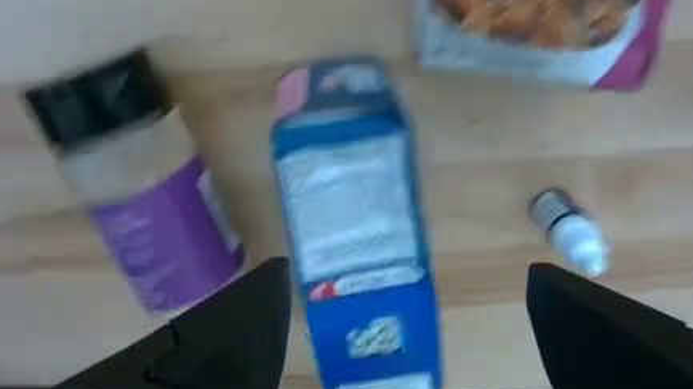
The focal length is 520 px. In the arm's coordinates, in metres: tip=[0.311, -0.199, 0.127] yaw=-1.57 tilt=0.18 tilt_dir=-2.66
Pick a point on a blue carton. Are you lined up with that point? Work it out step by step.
Blue carton: pixel (351, 266)
Going straight down, the gripper lands at: (385, 184)
Error right in the picture: about -0.010 m
Error up in the picture: about -0.027 m
Picture right, in the arm's axes = (cos(yaw), sin(yaw)) = (cos(-1.57), sin(-1.57)) = (0.001, -1.000)
Picture up, in the arm's axes = (-sin(yaw), cos(yaw)) = (1.000, 0.001)
Move = error right * picture right + error up * picture up = -0.010 * (0.001, -1.000) + (-0.027) * (1.000, 0.001) = (-0.027, 0.010) m
New position = tip + move = (0.311, -0.199) + (-0.027, 0.010) = (0.284, -0.189) m
Distance to move = sqrt((-0.027)^2 + 0.010^2) = 0.029 m
Lined up (within 0.02 m)? 0.029 >= 0.02, so no
